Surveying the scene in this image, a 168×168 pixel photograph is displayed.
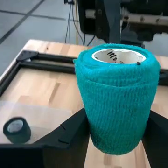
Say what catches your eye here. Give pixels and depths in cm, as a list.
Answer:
- teal-green bandage roll (117, 93): 6.4 cm
- black roll (15, 129): 34.0 cm

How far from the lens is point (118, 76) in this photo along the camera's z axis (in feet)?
0.203

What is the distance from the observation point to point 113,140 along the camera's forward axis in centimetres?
8.0

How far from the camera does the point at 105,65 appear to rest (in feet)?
0.217

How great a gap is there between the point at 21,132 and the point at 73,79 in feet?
0.771

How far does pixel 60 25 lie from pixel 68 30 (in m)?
0.199

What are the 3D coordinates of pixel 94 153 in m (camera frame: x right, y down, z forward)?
(0.027, 0.165, 0.354)

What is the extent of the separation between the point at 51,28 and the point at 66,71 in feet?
6.917

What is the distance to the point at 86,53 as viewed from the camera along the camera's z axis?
8.5cm

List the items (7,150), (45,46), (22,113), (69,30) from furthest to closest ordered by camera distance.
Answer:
1. (69,30)
2. (45,46)
3. (22,113)
4. (7,150)

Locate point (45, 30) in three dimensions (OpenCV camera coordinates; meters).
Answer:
(-0.583, -0.812, 2.378)

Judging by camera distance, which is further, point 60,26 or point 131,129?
point 60,26

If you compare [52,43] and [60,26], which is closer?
[52,43]

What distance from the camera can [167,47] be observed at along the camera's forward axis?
1774mm

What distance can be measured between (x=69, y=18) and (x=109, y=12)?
2727mm

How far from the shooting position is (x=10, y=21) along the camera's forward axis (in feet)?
8.303

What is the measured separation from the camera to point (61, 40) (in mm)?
2216

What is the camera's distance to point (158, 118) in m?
0.079
